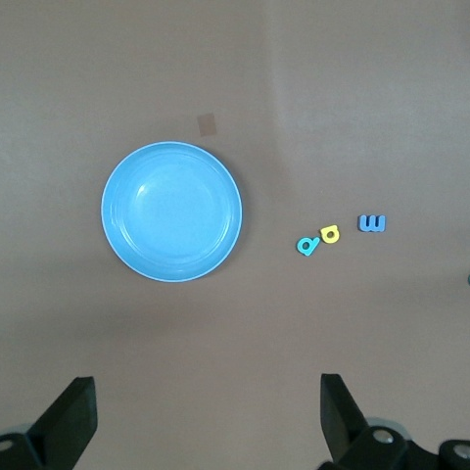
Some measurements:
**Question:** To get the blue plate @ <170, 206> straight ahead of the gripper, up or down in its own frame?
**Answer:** Move the gripper up.

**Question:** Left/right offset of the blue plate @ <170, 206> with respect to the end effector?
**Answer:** About 8cm left.

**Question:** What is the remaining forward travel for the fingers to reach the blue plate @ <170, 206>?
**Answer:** 40cm more.

